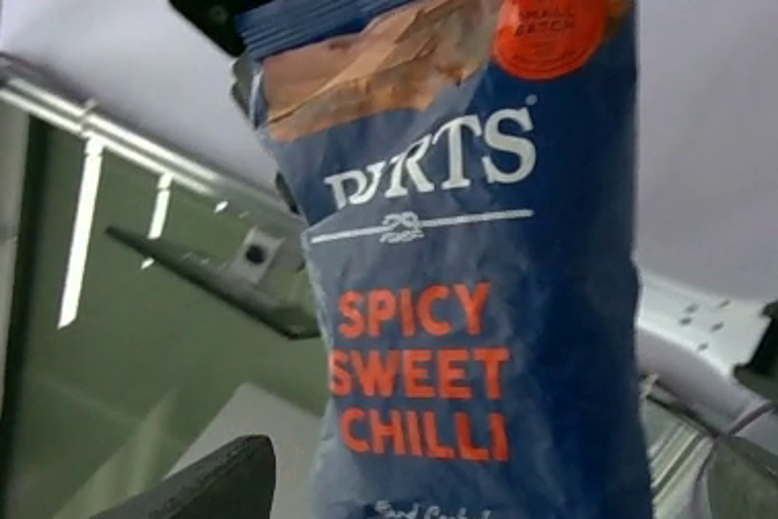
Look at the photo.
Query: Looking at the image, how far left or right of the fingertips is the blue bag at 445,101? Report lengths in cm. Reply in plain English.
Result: With respect to the gripper tips, the lateral displacement of the blue bag at 445,101 is 1.2cm left.
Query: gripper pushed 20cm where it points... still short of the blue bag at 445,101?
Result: no
